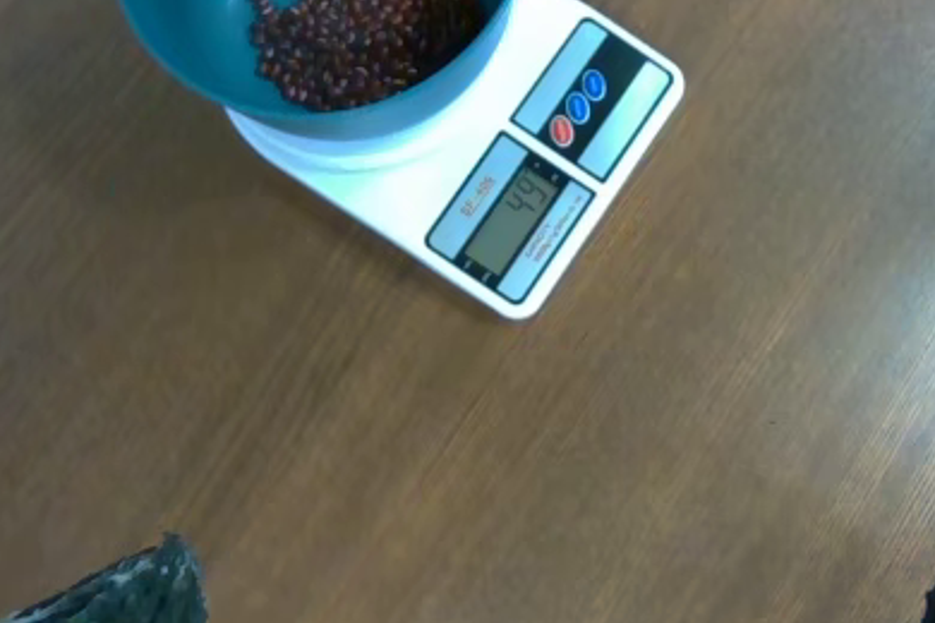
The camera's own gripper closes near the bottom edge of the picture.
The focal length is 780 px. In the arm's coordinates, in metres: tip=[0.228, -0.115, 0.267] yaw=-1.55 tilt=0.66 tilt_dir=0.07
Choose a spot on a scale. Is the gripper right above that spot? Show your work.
Scale: pixel (487, 188)
Spot straight below the gripper: (594, 511)
Offset right in the picture ≈ -0.052 m
Offset up in the picture ≈ 0.153 m
Picture right, in the arm's axes = (cos(yaw), sin(yaw)) = (cos(-1.55), sin(-1.55)) = (0.021, -1.000)
Picture up, in the arm's axes = (-sin(yaw), cos(yaw)) = (1.000, 0.021)
Move = offset right × picture right + offset up × picture up = -0.052 × (0.021, -1.000) + 0.153 × (1.000, 0.021) = (0.152, 0.055) m
Target = tip + move = (0.228, -0.115) + (0.152, 0.055) = (0.380, -0.060) m
Length of the move = √(0.152² + 0.055²) = 0.162 m
Lined up (within 0.02 m)? 0.162 ≥ 0.02, so no
